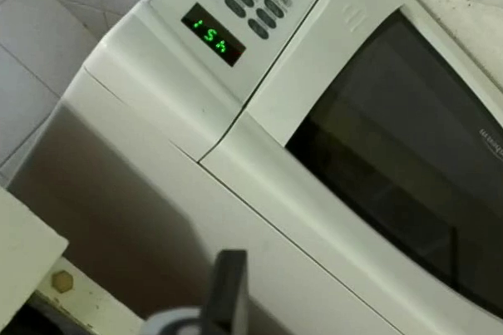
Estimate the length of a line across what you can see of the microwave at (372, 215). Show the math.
Real size ≈ 29.0 cm
Opposite edges: (252, 332), (500, 91)
Size in the image = √((500 - 252)² + (332 - 91)²) = 346 px
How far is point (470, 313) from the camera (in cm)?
40.2
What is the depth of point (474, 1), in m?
0.492
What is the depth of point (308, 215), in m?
0.350
